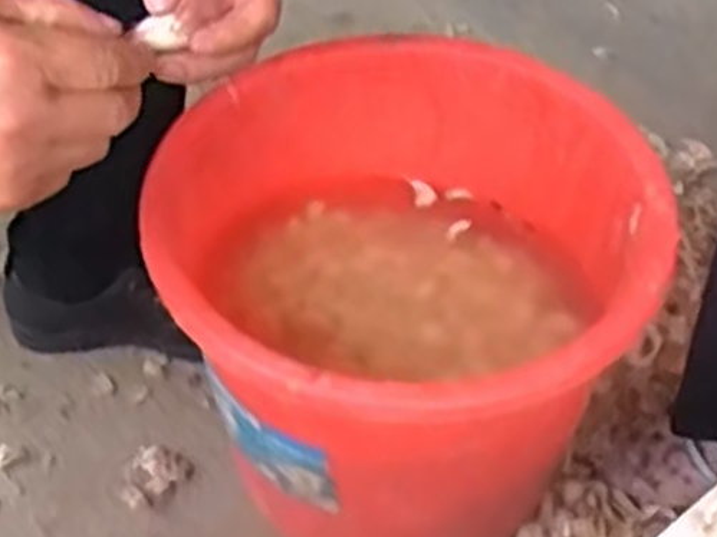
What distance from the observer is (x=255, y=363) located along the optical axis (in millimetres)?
638

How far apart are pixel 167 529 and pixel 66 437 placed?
0.459 ft

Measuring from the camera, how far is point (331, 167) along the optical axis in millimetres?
905

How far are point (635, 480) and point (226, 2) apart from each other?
0.52 metres

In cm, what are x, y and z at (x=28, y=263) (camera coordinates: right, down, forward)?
(-29.2, -0.4, 96.8)

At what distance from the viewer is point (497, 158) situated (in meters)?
0.89

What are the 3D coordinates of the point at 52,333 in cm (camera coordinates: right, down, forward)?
(-28.1, 6.0, 100.6)

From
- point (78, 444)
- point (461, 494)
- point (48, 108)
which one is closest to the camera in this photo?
point (48, 108)

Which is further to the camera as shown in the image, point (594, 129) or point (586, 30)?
point (586, 30)

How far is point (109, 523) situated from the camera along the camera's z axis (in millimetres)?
916

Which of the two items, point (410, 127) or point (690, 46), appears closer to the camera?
point (410, 127)

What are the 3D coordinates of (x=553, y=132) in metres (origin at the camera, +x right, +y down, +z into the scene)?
(0.148, -0.103, 0.836)

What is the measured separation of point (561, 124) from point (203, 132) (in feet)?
0.88

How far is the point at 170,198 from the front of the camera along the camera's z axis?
2.534 ft

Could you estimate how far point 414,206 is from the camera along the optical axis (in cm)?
92.1

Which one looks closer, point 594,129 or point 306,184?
point 594,129

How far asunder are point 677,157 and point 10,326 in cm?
70.1

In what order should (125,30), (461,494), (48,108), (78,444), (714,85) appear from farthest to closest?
(714,85)
(78,444)
(461,494)
(125,30)
(48,108)

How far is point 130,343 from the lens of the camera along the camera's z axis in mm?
1016

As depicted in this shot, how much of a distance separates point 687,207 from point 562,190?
302 mm

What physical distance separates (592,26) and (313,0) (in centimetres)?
34.6

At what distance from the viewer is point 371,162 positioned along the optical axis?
921 millimetres

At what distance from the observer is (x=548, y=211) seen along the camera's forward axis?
87.5 centimetres
